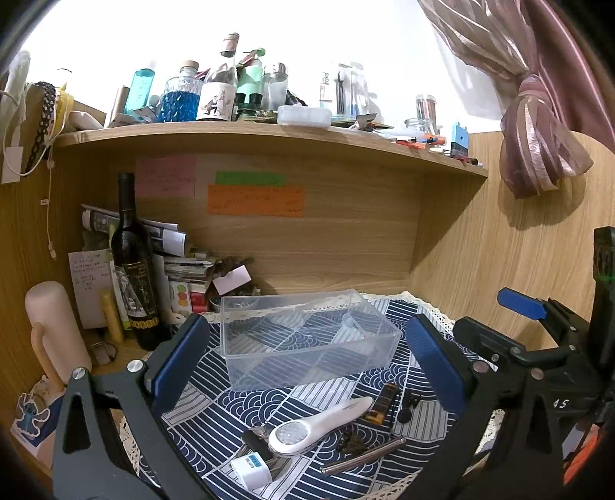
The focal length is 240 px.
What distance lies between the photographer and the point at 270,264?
1.721 feet

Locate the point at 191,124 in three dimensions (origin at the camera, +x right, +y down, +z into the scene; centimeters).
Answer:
(-13.7, -14.7, 22.6)

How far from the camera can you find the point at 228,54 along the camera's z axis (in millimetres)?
247

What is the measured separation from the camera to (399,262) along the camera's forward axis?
23.85 inches

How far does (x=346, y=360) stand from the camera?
1.001 ft

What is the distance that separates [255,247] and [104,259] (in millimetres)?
317

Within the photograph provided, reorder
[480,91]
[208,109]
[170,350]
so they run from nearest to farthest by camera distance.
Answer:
[170,350]
[208,109]
[480,91]

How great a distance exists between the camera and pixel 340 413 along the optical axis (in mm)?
229

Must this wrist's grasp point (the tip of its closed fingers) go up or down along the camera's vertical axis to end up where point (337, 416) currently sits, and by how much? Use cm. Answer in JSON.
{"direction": "down", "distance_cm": 16.0}

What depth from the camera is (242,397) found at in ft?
0.860

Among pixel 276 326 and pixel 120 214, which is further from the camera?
pixel 276 326

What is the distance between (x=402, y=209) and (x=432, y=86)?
387mm

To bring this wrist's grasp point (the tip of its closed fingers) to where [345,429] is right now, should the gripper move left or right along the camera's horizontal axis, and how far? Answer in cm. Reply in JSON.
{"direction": "right", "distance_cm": 4.7}

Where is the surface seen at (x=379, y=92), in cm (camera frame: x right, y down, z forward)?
(18.2, -39.9, 48.6)

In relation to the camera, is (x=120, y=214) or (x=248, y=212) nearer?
(x=120, y=214)

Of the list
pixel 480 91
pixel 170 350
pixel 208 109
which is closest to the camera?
pixel 170 350

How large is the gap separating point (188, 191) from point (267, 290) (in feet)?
0.934

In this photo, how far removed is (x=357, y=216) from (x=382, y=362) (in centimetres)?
33.0

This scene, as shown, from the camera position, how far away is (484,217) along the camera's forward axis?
0.370 m

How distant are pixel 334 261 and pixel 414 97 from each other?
0.504 meters

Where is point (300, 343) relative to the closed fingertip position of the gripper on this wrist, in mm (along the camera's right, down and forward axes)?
(-13, 131, 264)

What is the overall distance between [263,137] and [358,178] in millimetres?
297

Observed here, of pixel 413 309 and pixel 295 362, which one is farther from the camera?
pixel 413 309

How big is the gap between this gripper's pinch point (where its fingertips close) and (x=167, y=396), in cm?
8.7

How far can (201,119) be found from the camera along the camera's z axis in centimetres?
25.6

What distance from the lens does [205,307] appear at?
0.409 meters

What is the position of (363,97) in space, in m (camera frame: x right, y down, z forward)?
(0.123, -0.334, 0.431)
